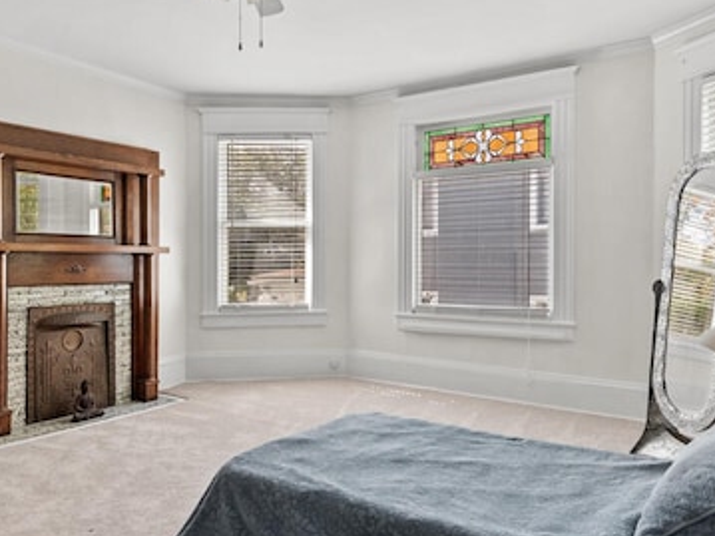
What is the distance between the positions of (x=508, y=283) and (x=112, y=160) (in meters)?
3.11

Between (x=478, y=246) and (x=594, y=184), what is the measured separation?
3.22ft

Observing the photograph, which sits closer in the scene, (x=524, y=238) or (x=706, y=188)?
(x=706, y=188)

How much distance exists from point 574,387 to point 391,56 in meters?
2.67

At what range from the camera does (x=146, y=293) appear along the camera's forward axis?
5.10 m

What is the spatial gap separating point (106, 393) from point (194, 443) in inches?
50.4

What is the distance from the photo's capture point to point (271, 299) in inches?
229

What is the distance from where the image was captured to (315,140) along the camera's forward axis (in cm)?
579

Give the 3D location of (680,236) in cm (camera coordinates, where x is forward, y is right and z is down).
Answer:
(374, 179, -18)

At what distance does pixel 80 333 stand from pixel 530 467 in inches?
141

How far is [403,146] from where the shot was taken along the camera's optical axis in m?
5.54

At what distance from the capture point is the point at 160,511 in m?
2.92

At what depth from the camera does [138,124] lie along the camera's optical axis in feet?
17.1

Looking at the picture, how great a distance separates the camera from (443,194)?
541 centimetres

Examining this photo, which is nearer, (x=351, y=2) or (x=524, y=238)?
(x=351, y=2)

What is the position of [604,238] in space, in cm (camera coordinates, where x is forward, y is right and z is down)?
(462, 169, -21)

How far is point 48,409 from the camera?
446 cm

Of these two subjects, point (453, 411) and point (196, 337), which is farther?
point (196, 337)

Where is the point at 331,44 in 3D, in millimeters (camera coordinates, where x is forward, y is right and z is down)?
(4419, -175, -1479)

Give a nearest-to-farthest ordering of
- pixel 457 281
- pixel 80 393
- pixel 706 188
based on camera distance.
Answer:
pixel 706 188 → pixel 80 393 → pixel 457 281

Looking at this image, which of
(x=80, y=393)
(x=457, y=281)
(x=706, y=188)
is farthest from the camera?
(x=457, y=281)

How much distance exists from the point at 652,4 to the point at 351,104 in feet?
8.72

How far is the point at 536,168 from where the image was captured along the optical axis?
194 inches
